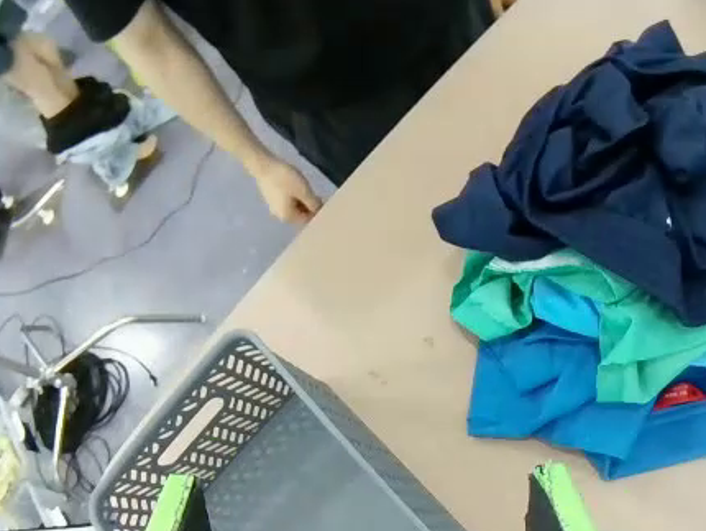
Q1. I'm trying to figure out if the spot at pixel (278, 415) or the spot at pixel (165, 69) is closer to the camera. Which?
A1. The spot at pixel (278, 415) is the nearer one.

Q2. How far away from the viewer does the spot at pixel (245, 206) sit? No need to be exact.
A2. Its depth is about 1856 mm.

Q3. Relative to the camera, is the spot at pixel (616, 331) nearer than the spot at pixel (38, 467)?
A3. Yes

Q4. How far away from the viewer does the spot at pixel (230, 46) sit? No need to be exact.
A4. That's 671 mm.

Q5. what depth is the spot at pixel (660, 96) at
No need to be exact.
A5. Depth: 372 mm.

